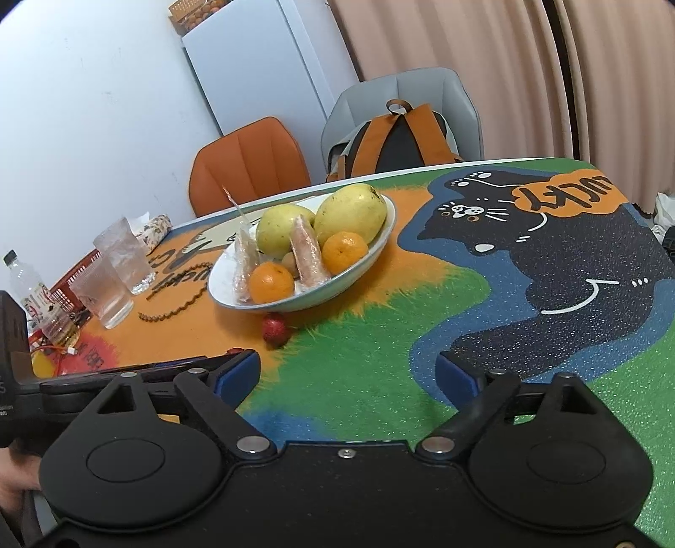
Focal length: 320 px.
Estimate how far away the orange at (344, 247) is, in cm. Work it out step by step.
Real size ≈ 4.0 cm
Edge pixels: (323, 262), (361, 236)
Apparent size = √((361 - 323)² + (262 - 236)²) = 46 px
Distance from the camera = focal length × real size / apparent size = 320 × 4.0 / 46 = 27.8 cm
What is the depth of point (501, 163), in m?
0.41
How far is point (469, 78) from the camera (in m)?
1.14
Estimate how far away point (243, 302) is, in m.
0.28
